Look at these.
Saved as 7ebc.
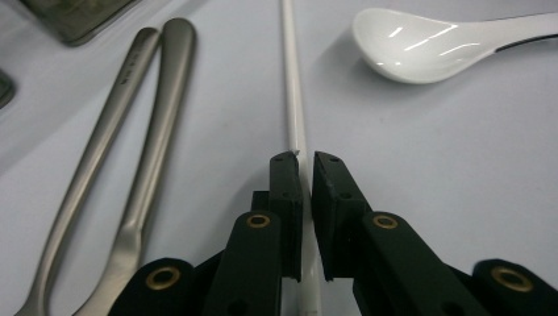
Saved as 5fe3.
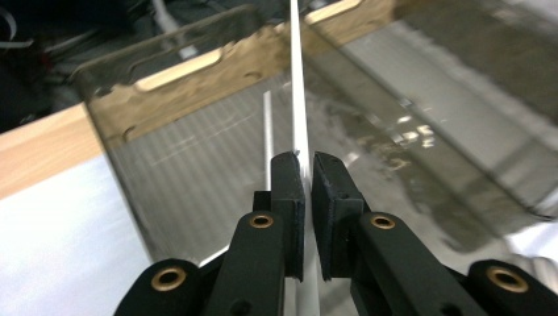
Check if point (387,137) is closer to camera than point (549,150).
yes

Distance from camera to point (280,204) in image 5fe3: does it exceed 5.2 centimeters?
yes

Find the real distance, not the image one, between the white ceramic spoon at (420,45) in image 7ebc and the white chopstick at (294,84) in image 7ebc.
The distance is about 6.0 centimeters.

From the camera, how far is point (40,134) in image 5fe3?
About 27.8 centimeters.

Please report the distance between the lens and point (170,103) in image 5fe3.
Roughly 27.0 centimeters.

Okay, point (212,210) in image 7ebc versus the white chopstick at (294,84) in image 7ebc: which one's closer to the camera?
Point (212,210) in image 7ebc is the nearer one.

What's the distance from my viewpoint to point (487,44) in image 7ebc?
That's 12.8 centimeters.

